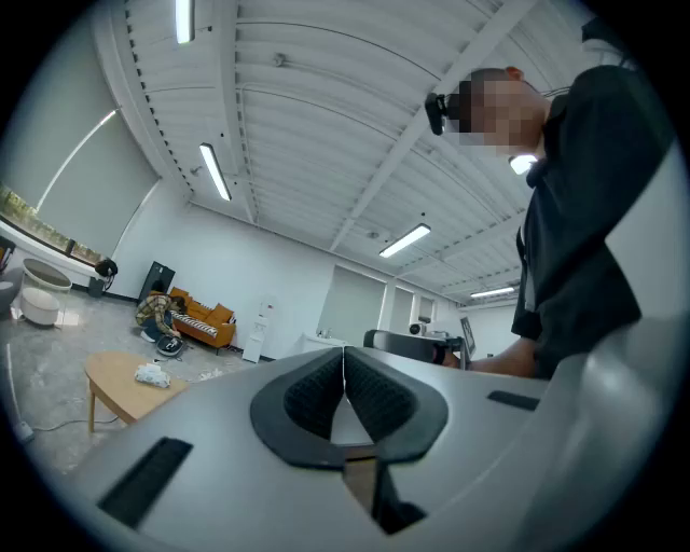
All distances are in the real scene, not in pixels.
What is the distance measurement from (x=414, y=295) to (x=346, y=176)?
3.998 meters

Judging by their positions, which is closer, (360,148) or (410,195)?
(360,148)

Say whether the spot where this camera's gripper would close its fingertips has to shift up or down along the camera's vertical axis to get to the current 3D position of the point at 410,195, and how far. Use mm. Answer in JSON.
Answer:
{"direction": "up", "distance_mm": 1072}

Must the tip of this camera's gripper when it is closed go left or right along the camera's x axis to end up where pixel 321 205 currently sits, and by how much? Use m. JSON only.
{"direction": "left", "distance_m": 0.384}

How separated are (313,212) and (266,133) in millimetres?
1569

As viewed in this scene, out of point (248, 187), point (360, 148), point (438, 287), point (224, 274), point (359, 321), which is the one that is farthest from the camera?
point (438, 287)

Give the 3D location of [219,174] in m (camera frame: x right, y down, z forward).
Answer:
(-1.839, -1.420, 1.836)

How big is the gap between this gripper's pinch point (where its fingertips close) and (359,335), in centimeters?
402.6

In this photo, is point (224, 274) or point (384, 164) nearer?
point (384, 164)

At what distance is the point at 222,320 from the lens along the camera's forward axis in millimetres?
2667

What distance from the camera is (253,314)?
3.079 metres

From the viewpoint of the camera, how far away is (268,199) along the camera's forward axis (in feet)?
9.258

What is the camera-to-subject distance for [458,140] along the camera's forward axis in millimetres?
1142

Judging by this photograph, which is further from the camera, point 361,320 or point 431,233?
point 361,320

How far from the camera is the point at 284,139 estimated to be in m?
1.612

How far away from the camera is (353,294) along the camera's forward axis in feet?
13.127

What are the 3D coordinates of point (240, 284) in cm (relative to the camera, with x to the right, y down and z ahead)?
(-221.7, 31.2, 314.8)

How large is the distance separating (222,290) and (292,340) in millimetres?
1849

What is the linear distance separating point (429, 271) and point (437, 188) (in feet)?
8.537

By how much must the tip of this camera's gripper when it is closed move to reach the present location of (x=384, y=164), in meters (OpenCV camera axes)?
(0.452, -1.244, 1.498)

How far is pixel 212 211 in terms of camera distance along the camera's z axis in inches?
129.03

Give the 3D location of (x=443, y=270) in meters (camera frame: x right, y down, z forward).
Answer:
(2.476, 0.009, 3.630)

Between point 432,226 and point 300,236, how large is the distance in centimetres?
278.3

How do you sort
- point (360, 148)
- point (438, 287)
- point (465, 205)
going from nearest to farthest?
point (360, 148), point (465, 205), point (438, 287)

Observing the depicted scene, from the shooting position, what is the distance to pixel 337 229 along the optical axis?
3.243 meters

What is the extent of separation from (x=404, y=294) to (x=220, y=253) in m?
4.953

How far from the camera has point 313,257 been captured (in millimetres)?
3864
